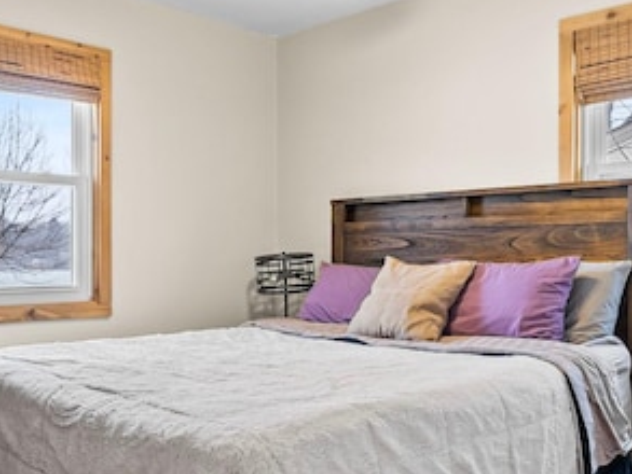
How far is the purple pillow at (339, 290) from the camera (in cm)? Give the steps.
Opposite edges: (300, 317), (379, 267)
Physical size ~ 46.3 cm
Size in pixels = sqrt((379 - 300)**2 + (317 - 267)**2) = 93 px
Focal length ~ 730 px
Depth = focal length * physical size / size in pixels = 730 * 46.3 / 93 = 363.4 cm
